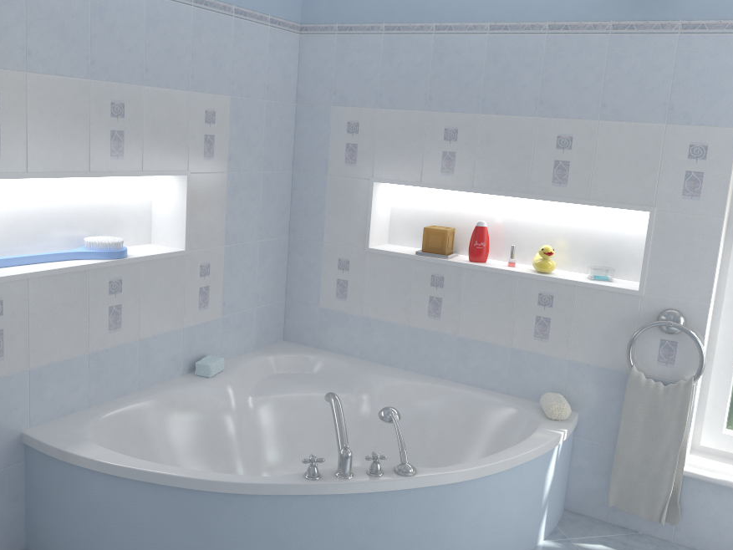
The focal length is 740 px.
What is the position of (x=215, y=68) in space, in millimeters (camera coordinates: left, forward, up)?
(641, 3124, 876)

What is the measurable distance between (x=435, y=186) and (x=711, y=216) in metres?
1.14

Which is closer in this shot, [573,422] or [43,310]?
[43,310]

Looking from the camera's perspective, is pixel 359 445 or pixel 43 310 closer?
pixel 43 310

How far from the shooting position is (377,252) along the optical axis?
355 cm

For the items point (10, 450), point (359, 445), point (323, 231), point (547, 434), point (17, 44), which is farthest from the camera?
point (323, 231)

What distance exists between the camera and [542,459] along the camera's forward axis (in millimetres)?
2835

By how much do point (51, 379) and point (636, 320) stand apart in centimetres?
225

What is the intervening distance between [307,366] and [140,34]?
1.73 m

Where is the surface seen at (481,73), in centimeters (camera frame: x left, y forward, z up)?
(-50, 318, 87)

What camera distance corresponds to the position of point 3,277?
2.41 meters

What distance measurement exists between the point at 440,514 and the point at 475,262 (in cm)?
123

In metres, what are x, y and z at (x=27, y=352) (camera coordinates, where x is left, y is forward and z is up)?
(1.16, 2.54, -0.27)

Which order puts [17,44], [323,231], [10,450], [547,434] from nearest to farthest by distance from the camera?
[17,44], [10,450], [547,434], [323,231]

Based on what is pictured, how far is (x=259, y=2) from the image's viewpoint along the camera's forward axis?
331 centimetres

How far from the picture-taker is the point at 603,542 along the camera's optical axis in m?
3.00

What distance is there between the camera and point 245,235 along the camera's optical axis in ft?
11.4

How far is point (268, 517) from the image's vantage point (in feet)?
7.78

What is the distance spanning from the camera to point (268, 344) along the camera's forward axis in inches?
149

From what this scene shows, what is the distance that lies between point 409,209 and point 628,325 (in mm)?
1183

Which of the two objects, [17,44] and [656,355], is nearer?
[17,44]

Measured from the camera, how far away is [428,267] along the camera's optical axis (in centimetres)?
343

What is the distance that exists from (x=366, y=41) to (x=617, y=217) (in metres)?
1.39
